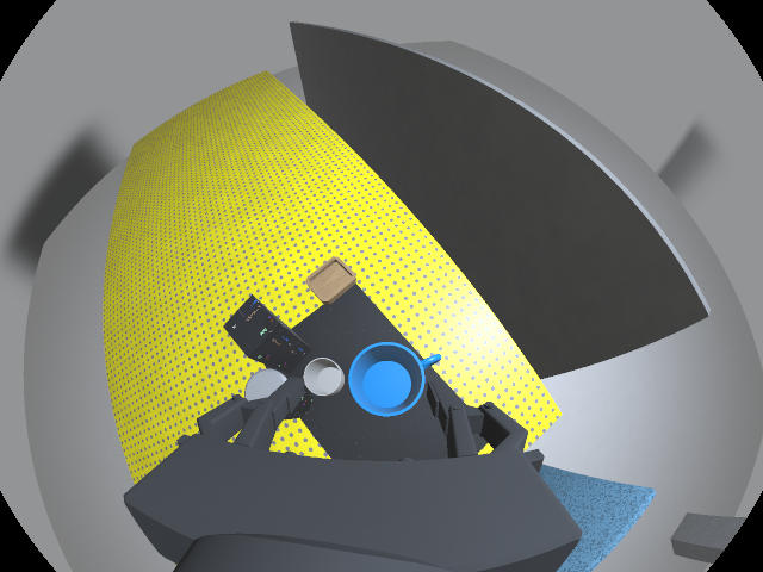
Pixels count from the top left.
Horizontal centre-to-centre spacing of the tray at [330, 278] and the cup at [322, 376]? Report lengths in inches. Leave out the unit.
7.3

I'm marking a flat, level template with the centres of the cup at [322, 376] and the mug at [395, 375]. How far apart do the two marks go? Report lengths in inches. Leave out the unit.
3.8

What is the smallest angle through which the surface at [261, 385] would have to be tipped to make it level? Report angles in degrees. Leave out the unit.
0

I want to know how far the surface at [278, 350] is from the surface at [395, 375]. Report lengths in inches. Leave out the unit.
7.6

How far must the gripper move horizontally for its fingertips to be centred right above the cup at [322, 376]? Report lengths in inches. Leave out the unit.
3.5

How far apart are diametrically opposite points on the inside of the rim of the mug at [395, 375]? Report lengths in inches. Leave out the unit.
3.6

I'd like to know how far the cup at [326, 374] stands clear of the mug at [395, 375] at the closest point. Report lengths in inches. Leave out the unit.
0.7

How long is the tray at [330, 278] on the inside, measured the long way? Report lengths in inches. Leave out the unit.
2.7

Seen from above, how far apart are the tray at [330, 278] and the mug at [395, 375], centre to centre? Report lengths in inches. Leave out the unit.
8.5

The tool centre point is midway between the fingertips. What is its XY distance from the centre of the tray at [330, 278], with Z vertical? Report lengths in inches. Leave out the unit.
9.2

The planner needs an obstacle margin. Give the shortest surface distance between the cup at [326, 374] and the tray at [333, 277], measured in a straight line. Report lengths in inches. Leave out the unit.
4.4

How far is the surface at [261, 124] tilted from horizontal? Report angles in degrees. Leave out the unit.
0

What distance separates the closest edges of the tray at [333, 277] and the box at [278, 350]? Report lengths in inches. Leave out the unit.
3.0

